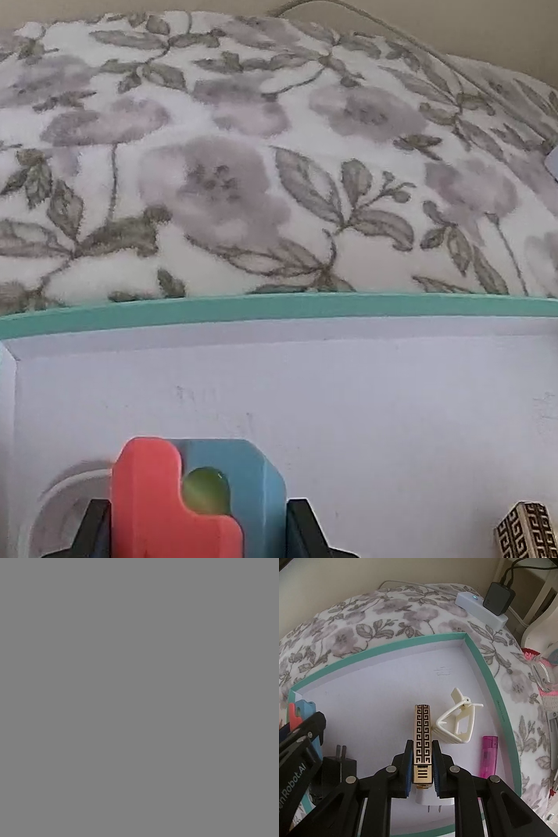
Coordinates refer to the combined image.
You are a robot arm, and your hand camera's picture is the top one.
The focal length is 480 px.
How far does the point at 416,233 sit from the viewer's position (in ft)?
0.815

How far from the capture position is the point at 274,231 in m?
0.231

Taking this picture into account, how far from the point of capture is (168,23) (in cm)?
33.5

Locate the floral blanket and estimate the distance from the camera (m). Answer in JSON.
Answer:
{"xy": [117, 165], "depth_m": 0.237}

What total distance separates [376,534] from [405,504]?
0.056ft

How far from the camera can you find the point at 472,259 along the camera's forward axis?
0.812ft

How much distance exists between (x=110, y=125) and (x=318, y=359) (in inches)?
6.90

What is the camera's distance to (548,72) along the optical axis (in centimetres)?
43.1

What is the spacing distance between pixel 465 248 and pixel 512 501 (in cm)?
13.2

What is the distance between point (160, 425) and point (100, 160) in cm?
14.6

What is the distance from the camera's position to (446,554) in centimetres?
16.0

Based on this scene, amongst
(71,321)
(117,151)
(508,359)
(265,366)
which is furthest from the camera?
(117,151)

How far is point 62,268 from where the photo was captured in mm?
191

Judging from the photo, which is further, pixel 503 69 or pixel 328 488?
pixel 503 69

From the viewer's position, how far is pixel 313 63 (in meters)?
0.323

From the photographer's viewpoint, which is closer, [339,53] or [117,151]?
[117,151]

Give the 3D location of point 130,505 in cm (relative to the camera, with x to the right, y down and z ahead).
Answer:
(-3.2, 4.9, 9.3)

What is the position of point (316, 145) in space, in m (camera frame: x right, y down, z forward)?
(0.023, -0.077, 0.270)
